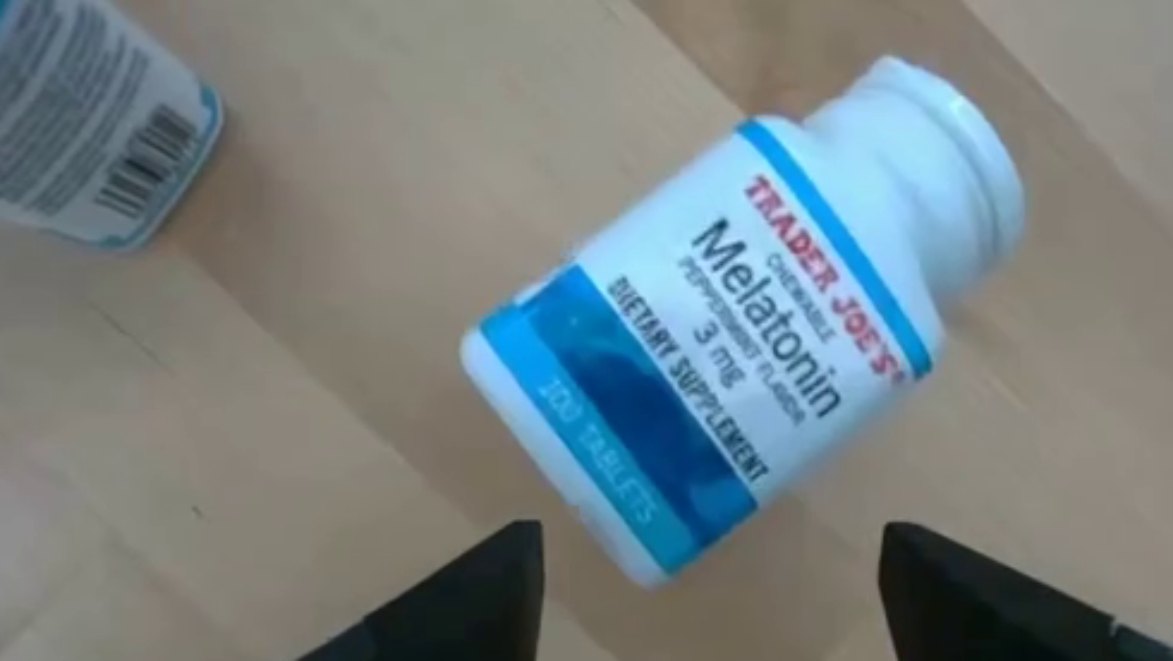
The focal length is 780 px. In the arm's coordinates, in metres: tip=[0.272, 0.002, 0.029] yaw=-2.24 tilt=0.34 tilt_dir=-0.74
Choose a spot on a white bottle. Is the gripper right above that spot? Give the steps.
White bottle: at (58, 120)
Spot straight below the gripper: (703, 512)
Gap right in the image ~ -0.091 m
Gap up in the image ~ 0.059 m
Image right, in the arm's axes = (cos(yaw), sin(yaw)) = (cos(-2.24), sin(-2.24)) = (-0.620, -0.784)
Image up, in the arm's axes = (-sin(yaw), cos(yaw)) = (0.784, -0.620)
Move = gap right * image right + gap up * image up = -0.091 * (-0.620, -0.784) + 0.059 * (0.784, -0.620) = (0.103, 0.035) m
Target = tip + move = (0.272, 0.002) + (0.103, 0.035) = (0.375, 0.037) m
Length of the move = sqrt(0.103**2 + 0.035**2) = 0.109 m
Lined up (within 0.02 m)? 0.109 >= 0.02, so no
